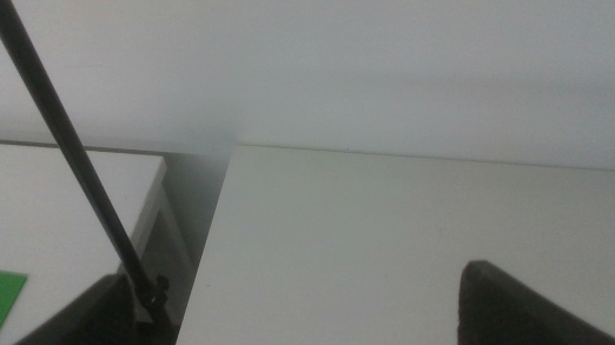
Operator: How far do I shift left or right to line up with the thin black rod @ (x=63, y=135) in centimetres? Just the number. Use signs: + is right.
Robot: -18
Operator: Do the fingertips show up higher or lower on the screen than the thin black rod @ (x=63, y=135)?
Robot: lower
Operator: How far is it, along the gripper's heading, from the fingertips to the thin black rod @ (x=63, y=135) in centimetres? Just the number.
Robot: 31
